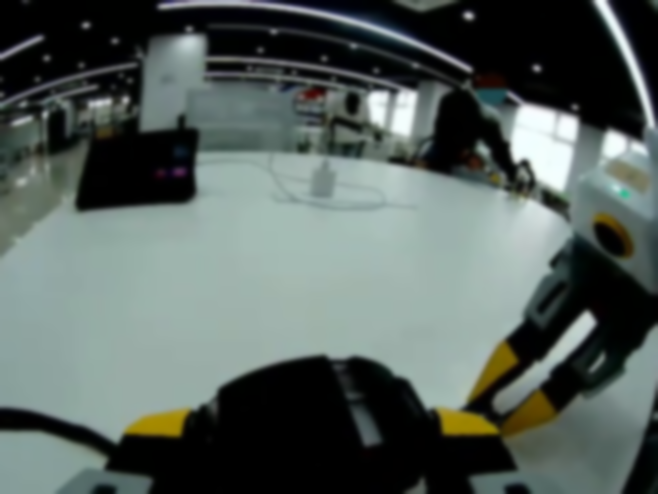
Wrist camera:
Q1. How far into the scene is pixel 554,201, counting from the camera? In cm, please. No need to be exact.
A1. 413

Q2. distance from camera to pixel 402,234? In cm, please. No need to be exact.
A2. 45

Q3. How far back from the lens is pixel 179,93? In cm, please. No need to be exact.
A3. 403

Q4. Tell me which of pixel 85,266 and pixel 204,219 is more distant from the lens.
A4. pixel 204,219

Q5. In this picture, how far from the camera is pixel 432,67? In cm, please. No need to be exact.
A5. 485

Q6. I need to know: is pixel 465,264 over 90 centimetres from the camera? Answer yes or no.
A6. No

